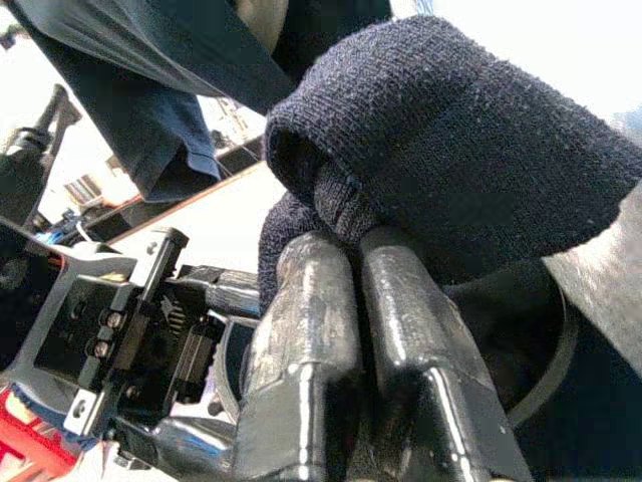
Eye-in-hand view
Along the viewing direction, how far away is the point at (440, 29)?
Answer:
~8.8cm
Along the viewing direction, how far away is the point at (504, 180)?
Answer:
~8.6cm
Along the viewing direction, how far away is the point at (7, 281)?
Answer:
~13.3cm
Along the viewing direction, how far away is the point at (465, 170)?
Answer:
~8.6cm
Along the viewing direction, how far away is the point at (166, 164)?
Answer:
~52.2cm
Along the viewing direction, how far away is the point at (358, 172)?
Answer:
~8.3cm
